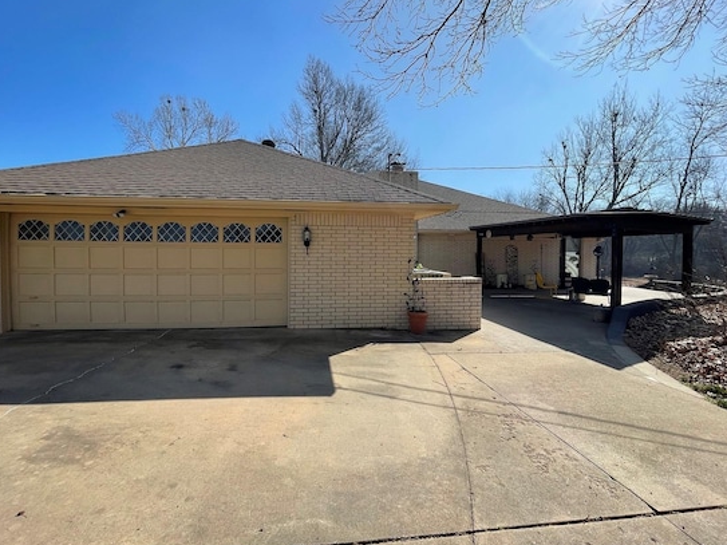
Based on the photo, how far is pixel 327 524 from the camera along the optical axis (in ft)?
7.63

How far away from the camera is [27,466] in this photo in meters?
2.75

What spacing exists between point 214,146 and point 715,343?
10241mm

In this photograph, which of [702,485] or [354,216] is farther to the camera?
[354,216]

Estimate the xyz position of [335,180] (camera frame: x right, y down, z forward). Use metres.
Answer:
(-0.57, -1.83, 8.17)

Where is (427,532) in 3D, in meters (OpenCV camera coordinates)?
(0.34, 1.40, 2.29)

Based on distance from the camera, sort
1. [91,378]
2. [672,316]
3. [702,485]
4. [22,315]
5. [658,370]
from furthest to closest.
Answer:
[672,316]
[22,315]
[658,370]
[91,378]
[702,485]

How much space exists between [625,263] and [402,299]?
46066 millimetres

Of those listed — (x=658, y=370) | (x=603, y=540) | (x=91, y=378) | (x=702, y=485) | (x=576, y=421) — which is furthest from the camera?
(x=658, y=370)

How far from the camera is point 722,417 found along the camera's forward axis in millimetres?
4172

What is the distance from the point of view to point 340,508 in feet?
8.10

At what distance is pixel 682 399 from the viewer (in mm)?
4641

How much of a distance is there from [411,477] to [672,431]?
252 cm

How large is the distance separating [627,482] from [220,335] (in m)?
5.93

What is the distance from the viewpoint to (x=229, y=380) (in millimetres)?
4702

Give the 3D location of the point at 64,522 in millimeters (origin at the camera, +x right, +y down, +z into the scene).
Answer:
(-1631, 1364, 2231)

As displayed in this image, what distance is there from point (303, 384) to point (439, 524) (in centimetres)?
253

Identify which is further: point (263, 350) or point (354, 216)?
point (354, 216)

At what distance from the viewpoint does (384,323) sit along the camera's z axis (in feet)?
25.9

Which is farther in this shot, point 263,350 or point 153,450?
point 263,350

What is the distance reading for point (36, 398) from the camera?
13.0 ft

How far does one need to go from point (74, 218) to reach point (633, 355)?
9628mm

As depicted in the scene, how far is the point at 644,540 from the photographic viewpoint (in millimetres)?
2318
